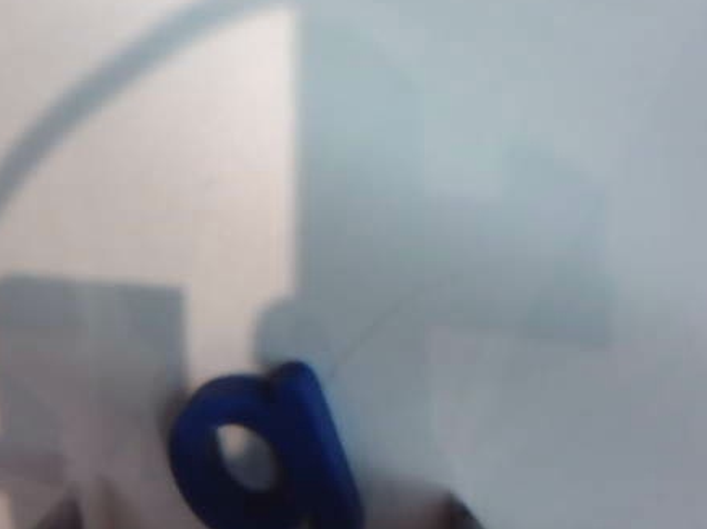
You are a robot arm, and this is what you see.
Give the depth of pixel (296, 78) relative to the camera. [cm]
8.6cm.

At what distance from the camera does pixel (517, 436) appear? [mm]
Roughly 101mm.

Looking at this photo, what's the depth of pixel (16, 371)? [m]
That's 0.107m.

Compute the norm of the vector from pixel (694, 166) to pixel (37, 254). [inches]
approx 3.3in

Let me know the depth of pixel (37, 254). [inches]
3.9in or so.

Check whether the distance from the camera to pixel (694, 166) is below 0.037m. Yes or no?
no

